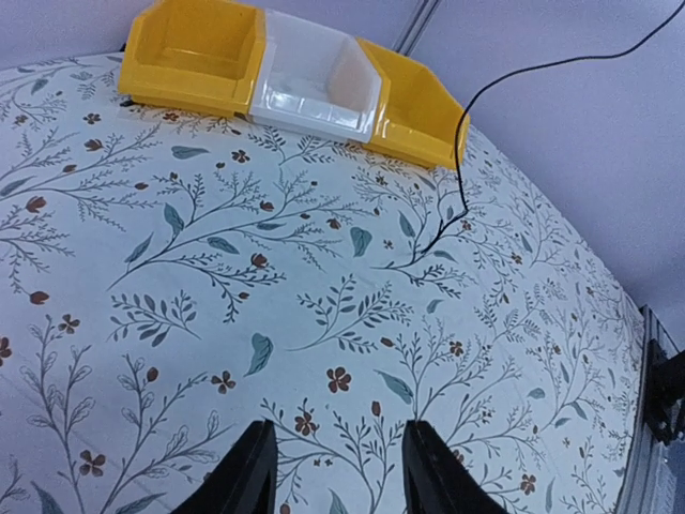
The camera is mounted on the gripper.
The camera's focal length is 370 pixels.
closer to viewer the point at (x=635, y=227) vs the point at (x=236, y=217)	point at (x=236, y=217)
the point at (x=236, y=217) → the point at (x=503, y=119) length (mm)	578
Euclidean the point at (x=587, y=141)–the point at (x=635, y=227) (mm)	173
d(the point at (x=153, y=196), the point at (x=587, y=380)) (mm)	436
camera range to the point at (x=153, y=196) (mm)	235
